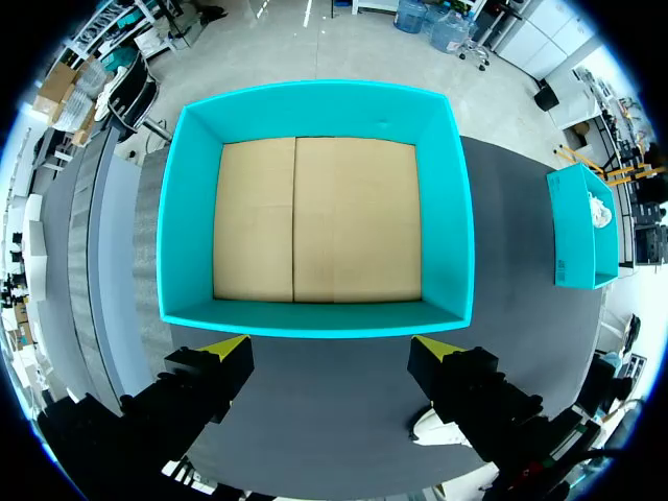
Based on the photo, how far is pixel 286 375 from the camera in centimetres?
34.6

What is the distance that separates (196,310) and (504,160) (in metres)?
0.652

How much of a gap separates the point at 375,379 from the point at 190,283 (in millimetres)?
344

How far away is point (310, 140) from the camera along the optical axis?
34.4 cm

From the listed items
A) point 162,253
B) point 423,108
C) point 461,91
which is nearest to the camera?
point 162,253

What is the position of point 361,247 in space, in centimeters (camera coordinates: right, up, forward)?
(4.6, 1.3, 34.4)

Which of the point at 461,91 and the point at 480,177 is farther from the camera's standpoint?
the point at 461,91

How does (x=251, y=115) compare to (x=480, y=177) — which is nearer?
(x=251, y=115)

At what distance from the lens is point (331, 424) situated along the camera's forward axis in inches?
13.63

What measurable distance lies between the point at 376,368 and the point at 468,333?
0.191 meters

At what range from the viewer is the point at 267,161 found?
340mm

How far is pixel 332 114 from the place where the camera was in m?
0.279

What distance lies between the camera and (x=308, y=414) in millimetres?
346

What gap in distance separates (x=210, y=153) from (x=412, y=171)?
0.350 m

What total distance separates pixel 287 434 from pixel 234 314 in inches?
12.50

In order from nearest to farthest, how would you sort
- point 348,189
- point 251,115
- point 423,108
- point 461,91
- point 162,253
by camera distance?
point 162,253
point 423,108
point 251,115
point 348,189
point 461,91

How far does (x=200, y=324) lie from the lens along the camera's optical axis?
20.7cm

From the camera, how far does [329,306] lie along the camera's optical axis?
0.324 metres

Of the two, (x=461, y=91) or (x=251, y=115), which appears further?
(x=461, y=91)

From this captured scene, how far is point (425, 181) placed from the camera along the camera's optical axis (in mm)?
319

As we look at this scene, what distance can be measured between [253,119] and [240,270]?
244mm

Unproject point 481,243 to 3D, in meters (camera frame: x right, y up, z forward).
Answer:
(0.283, 0.023, 0.349)

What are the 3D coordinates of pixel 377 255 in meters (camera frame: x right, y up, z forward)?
(0.071, 0.001, 0.345)
